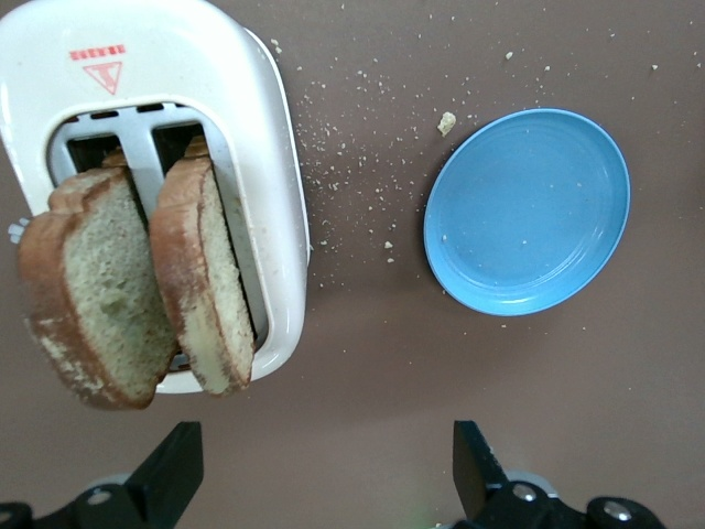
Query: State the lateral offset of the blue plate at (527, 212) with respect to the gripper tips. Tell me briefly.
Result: Maybe 175 mm to the right.
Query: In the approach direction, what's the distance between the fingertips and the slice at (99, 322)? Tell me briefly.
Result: Looks like 20 mm.
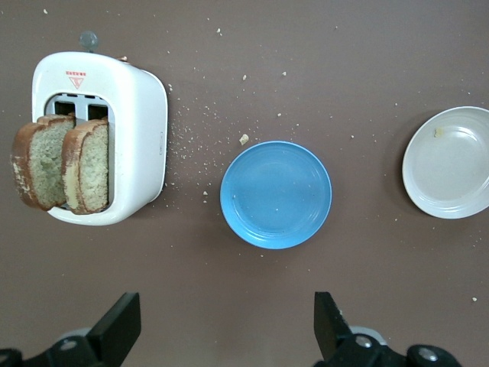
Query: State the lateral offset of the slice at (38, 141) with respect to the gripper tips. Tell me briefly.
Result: Maybe 216 mm to the left.
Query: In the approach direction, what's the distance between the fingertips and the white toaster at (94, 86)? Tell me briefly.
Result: Looks like 208 mm.
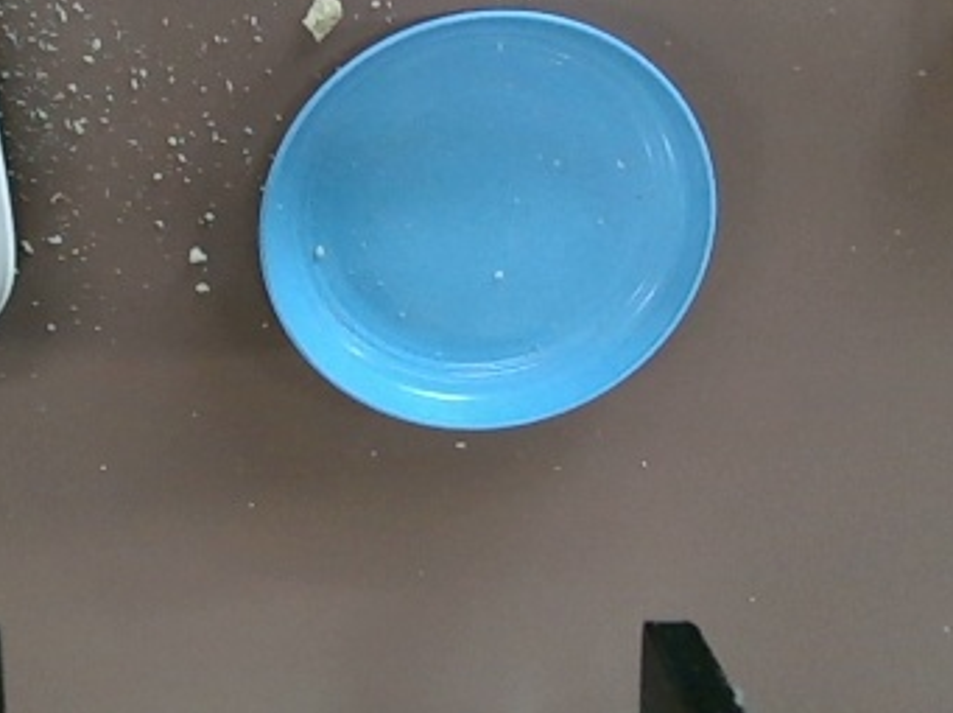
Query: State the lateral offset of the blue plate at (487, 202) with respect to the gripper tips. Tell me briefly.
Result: Maybe 51 mm to the right.
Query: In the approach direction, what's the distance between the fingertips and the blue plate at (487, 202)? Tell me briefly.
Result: Looks like 321 mm.
